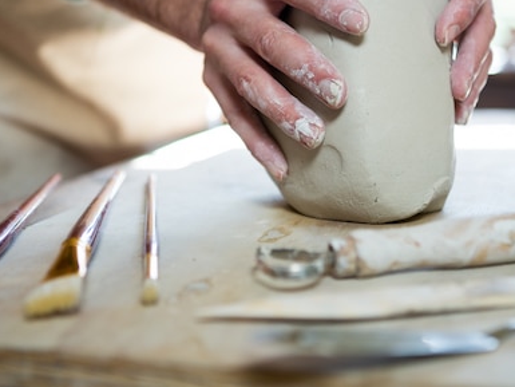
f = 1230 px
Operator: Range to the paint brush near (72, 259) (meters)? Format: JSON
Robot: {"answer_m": 0.62}
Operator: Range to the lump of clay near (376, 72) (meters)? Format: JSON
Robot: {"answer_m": 0.71}
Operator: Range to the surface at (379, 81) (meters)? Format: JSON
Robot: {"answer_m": 0.71}
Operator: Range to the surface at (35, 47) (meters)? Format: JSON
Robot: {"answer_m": 1.04}
